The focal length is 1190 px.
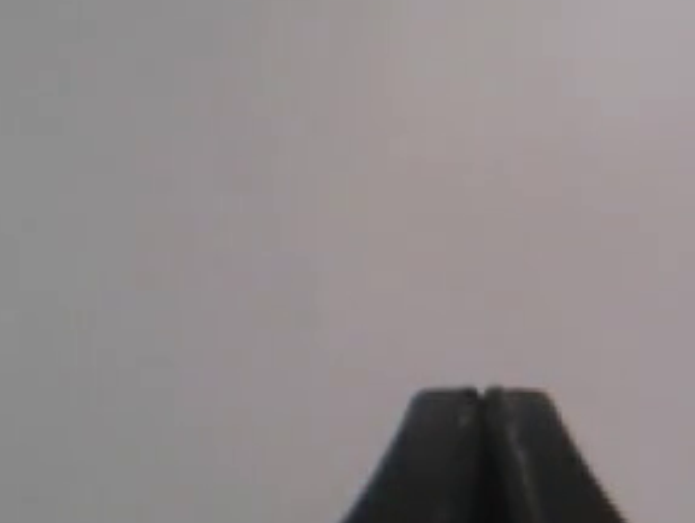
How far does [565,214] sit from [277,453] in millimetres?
183

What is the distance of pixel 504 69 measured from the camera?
574 mm

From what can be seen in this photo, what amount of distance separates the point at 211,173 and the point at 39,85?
0.090 m

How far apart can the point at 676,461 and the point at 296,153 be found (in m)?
0.248

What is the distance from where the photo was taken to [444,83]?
57.5cm

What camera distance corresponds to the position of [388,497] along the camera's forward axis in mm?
96

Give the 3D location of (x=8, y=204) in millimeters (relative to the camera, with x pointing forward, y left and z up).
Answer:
(587, 159, 28)

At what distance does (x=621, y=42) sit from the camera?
572mm

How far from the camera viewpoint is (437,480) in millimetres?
98

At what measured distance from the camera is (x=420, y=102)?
57.7cm

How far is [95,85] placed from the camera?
0.580 metres

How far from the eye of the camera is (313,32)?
0.574 m

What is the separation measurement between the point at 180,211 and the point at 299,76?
0.086 m

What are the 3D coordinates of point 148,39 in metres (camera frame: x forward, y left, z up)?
(0.577, 0.094, 0.106)

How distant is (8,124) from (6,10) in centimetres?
5.4

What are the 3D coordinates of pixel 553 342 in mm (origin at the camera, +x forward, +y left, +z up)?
(593, -103, -41)

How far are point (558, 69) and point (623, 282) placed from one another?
0.367ft

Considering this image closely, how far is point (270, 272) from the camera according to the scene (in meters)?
0.587
